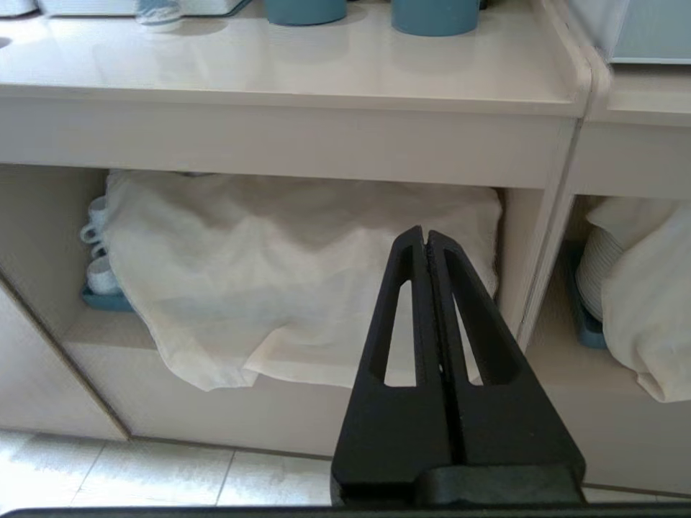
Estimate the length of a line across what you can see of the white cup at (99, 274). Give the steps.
Actual size ~ 7.0 cm
Opposite edges: (93, 260), (107, 294)
Size in the image = sqrt((107 - 93)**2 + (294 - 260)**2) = 37 px
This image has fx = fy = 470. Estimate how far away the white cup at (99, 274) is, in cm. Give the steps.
Depth = focal length * actual size / size in the image = 470 * 7.0 / 37 = 88.9 cm
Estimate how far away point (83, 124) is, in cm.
53.5
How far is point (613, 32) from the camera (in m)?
0.489
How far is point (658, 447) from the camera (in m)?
0.882
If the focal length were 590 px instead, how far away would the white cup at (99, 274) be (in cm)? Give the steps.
Depth = focal length * actual size / size in the image = 590 * 7.0 / 37 = 111.6 cm
